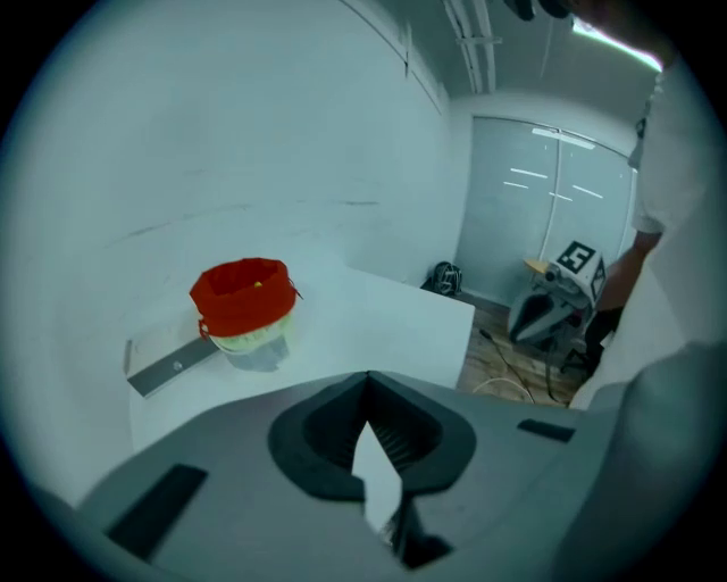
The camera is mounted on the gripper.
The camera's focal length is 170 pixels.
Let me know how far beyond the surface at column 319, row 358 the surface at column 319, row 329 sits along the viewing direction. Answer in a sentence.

Behind the surface at column 319, row 358, at a greater camera distance, sits the surface at column 319, row 329, by 8.5 centimetres.

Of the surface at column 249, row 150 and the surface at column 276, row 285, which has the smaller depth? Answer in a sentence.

Comparing the surface at column 249, row 150 and the surface at column 276, row 285, the smaller distance from the camera belongs to the surface at column 276, row 285.

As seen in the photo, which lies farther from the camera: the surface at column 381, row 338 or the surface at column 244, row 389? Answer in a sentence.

When the surface at column 381, row 338 and the surface at column 244, row 389 are compared by camera distance, the farther is the surface at column 381, row 338.

